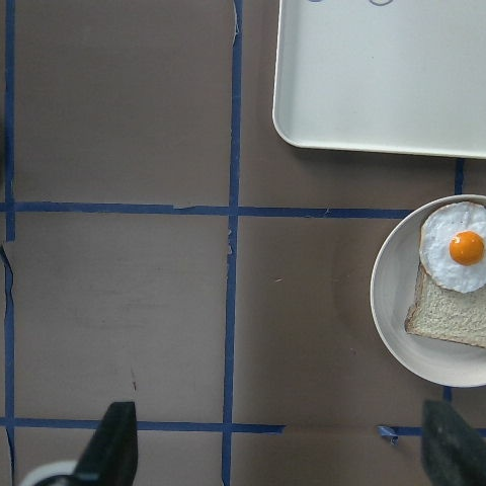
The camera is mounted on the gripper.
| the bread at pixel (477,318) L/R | right |
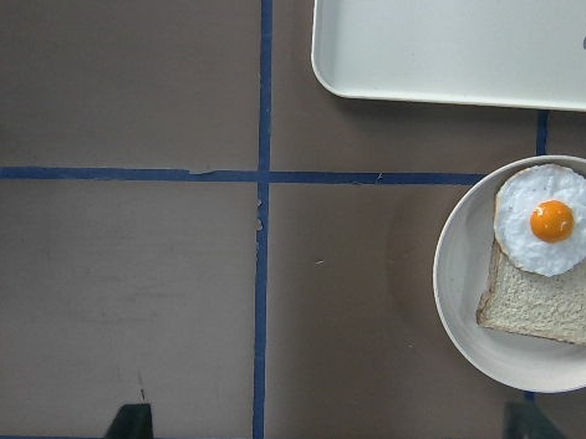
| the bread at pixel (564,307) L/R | right |
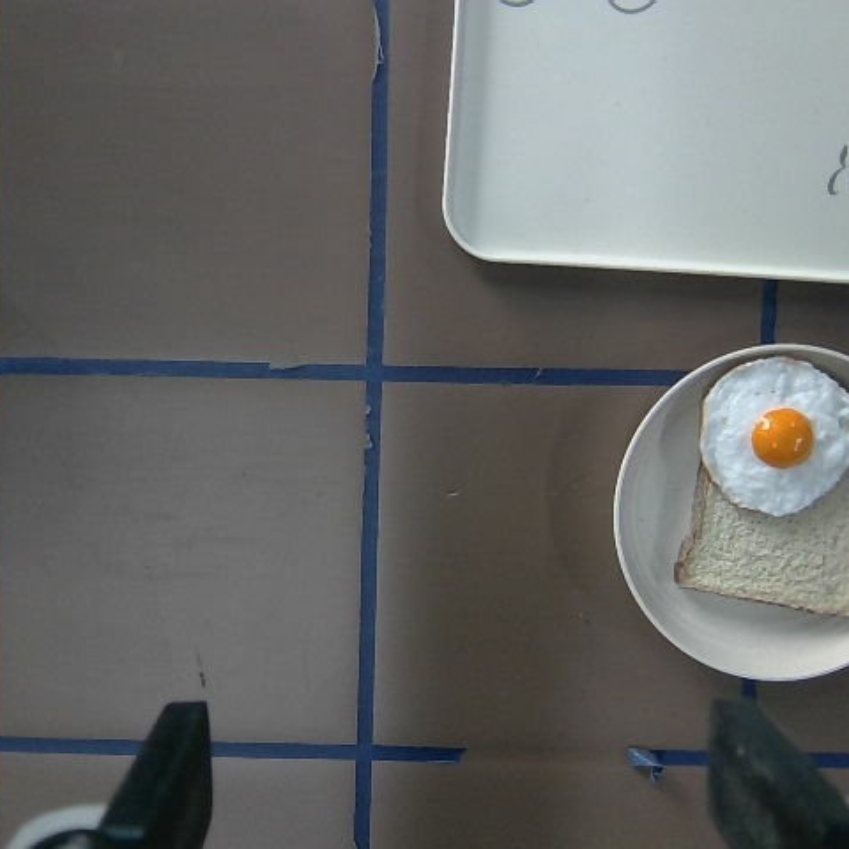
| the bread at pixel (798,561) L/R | right |
